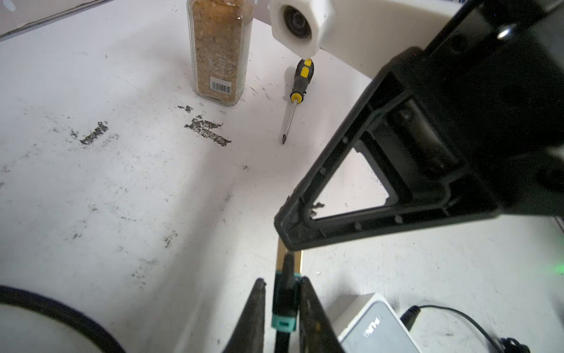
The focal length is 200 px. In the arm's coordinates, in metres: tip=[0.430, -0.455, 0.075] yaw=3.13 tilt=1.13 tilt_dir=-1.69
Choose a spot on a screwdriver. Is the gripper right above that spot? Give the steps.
Screwdriver: pixel (304, 70)
Where the gripper would land: (279, 287)
Gap right in the picture: about 0.042 m
Gap up in the picture: about 0.257 m
Picture right, in the arm's axes = (cos(yaw), sin(yaw)) = (cos(3.13), sin(3.13)) = (-1.000, 0.012)
Picture up, in the arm's axes = (-sin(yaw), cos(yaw)) = (-0.012, -1.000)
Move = gap right * picture right + gap up * picture up = 0.042 * (-1.000, 0.012) + 0.257 * (-0.012, -1.000) = (-0.045, -0.256) m
Goal = tip + move = (0.430, -0.455) + (-0.045, -0.256) = (0.385, -0.711) m
Length of the move = sqrt((-0.045)^2 + (-0.256)^2) = 0.260 m
Lined up (within 0.02 m)? 0.260 >= 0.02, so no
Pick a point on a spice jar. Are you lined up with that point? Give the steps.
Spice jar: pixel (220, 20)
Where the gripper would land: (279, 287)
Gap right in the picture: about -0.059 m
Gap up in the picture: about 0.180 m
Picture right, in the arm's axes = (cos(yaw), sin(yaw)) = (cos(3.13), sin(3.13)) = (-1.000, 0.012)
Picture up, in the arm's axes = (-sin(yaw), cos(yaw)) = (-0.012, -1.000)
Move = gap right * picture right + gap up * picture up = -0.059 * (-1.000, 0.012) + 0.180 * (-0.012, -1.000) = (0.057, -0.181) m
Goal = tip + move = (0.430, -0.455) + (0.057, -0.181) = (0.487, -0.636) m
Length of the move = sqrt(0.057^2 + (-0.181)^2) = 0.190 m
Lined up (within 0.02 m)? 0.190 >= 0.02, so no
